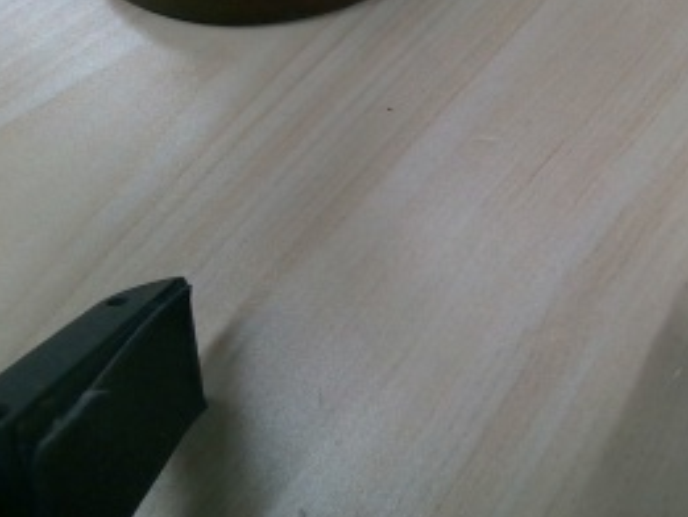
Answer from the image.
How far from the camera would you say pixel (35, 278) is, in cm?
12 centimetres
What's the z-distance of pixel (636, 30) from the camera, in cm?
13 centimetres
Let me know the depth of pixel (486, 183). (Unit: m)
0.11 metres
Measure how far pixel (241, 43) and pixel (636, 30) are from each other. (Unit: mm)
95 millimetres
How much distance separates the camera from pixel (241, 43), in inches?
5 inches
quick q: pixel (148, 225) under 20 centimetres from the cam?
yes
